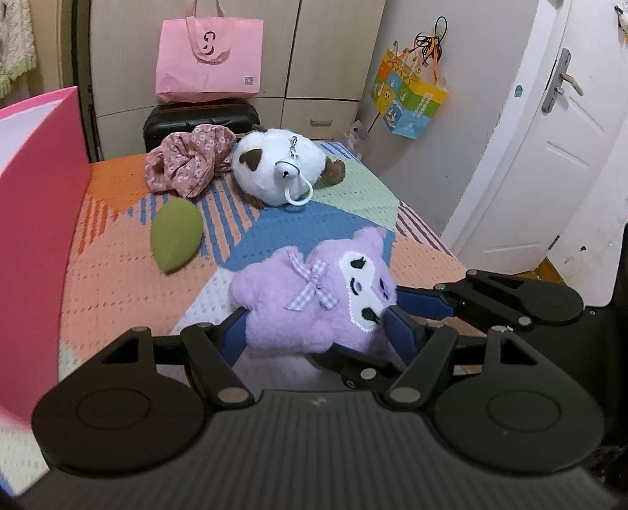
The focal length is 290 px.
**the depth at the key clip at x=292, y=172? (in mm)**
226

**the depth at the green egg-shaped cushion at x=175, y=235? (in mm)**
189

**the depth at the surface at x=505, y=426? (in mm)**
43

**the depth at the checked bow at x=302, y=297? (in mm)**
139

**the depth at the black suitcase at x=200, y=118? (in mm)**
729

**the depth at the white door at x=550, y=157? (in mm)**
723

